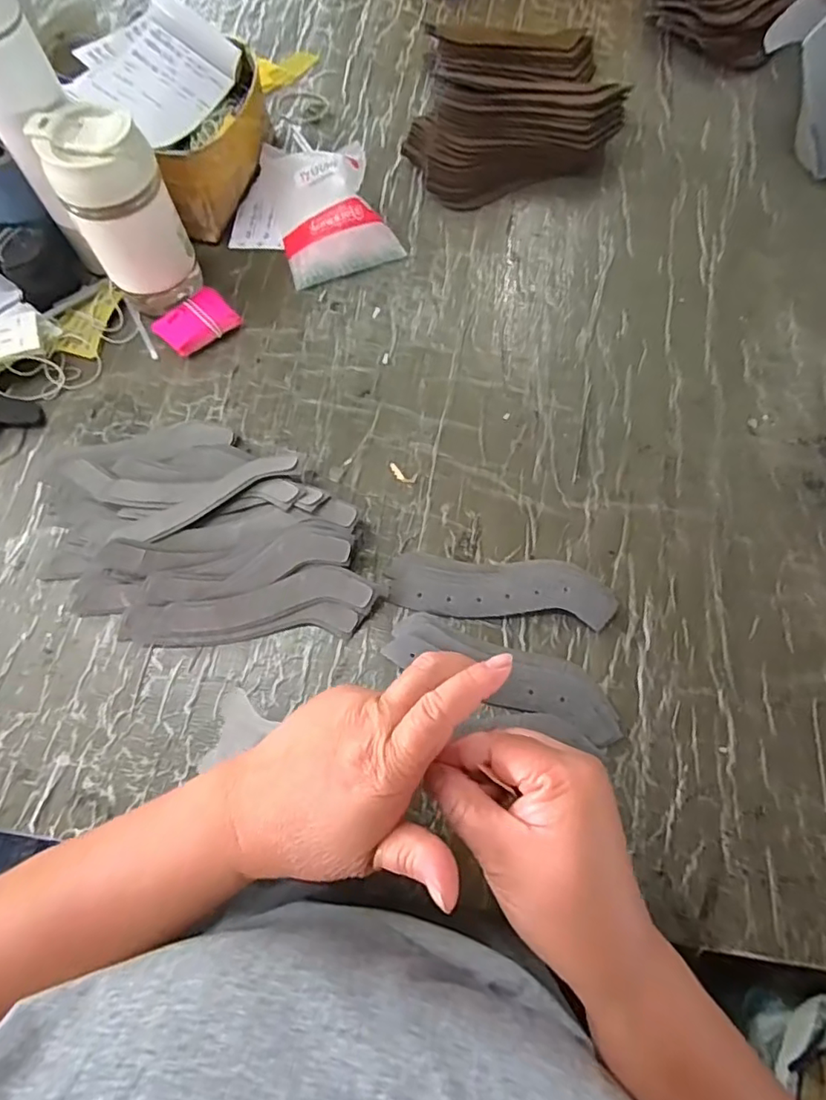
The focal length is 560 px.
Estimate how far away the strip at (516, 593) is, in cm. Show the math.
Opposite edges: (387, 577), (616, 600)
Actual span ≈ 17.9 cm
Span in pixels = √((616 − 387)² + (600 − 577)²) = 230 px
Depth = focal length × actual span / span in pixels = 560 × 17.9 / 230 = 43.6 cm
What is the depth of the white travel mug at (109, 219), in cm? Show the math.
Opposite edges: (69, 102), (171, 307)
Actual span ≈ 20.4 cm
Span in pixels = √((171 − 69)² + (307 − 102)²) = 229 px
Depth = focal length × actual span / span in pixels = 560 × 20.4 / 229 = 49.9 cm
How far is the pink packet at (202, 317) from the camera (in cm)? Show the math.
Opposite edges: (166, 344), (227, 302)
Actual span ≈ 7.1 cm
Span in pixels = √((227 − 166)² + (344 − 302)²) = 74 px
Depth = focal length × actual span / span in pixels = 560 × 7.1 / 74 = 53.7 cm
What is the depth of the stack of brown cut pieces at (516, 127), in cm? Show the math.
Opposite edges: (412, 120), (625, 119)
Actual span ≈ 24.1 cm
Span in pixels = √((625 − 412)² + (120 − 119)²) = 213 px
Depth = focal length × actual span / span in pixels = 560 × 24.1 / 213 = 63.4 cm
